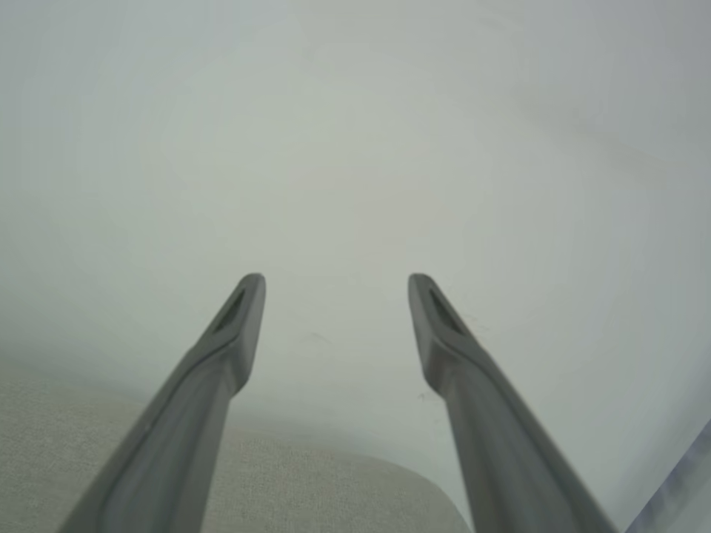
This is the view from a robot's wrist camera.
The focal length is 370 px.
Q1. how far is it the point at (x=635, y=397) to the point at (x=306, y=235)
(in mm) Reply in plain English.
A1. A string stretched from the point at (x=635, y=397) to the point at (x=306, y=235) would measure 610 mm.

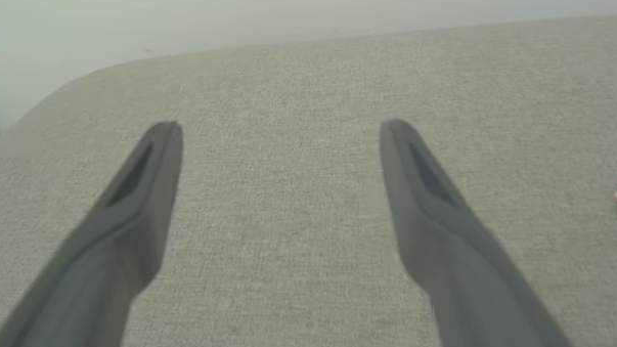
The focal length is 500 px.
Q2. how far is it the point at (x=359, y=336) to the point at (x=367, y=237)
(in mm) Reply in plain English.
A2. A string stretched from the point at (x=359, y=336) to the point at (x=367, y=237) would measure 53 mm.

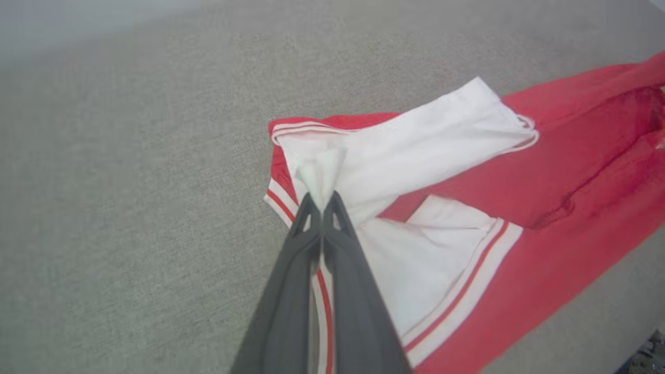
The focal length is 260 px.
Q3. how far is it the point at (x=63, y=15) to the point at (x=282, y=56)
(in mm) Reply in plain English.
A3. A string stretched from the point at (x=63, y=15) to the point at (x=282, y=56) would measure 364 mm.

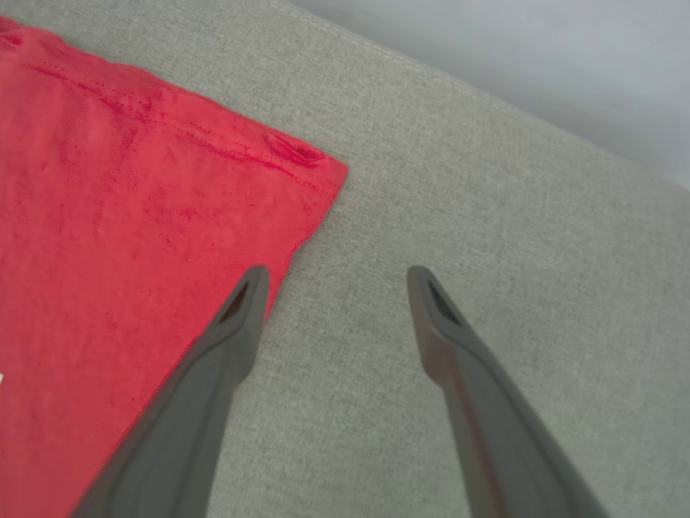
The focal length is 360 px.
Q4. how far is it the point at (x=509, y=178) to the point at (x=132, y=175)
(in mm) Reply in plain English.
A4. A string stretched from the point at (x=509, y=178) to the point at (x=132, y=175) would measure 191 mm.

